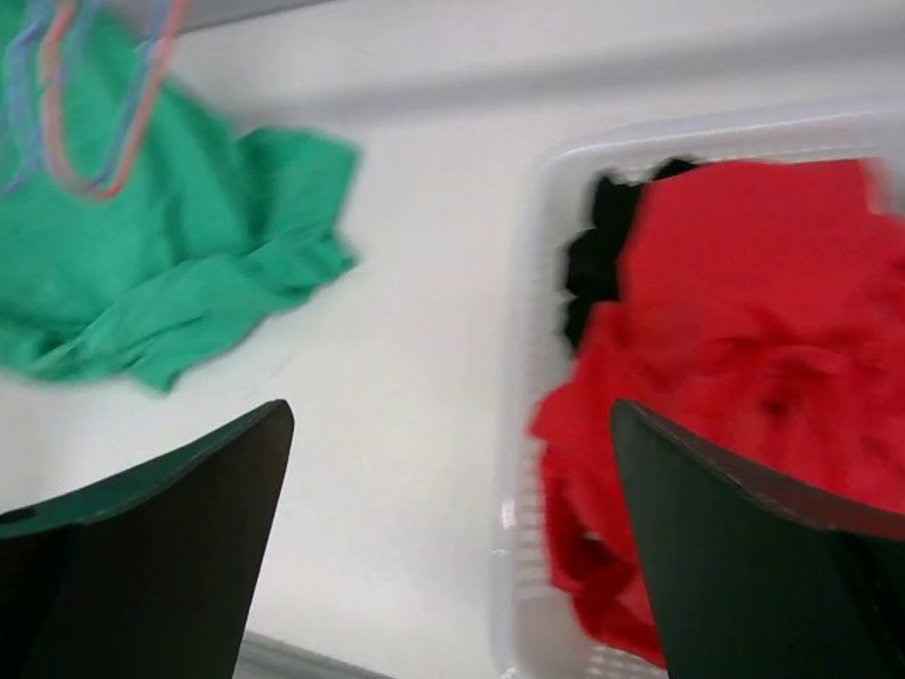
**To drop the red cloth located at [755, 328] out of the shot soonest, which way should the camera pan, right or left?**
left

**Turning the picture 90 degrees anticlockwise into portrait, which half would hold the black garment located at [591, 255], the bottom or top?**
top

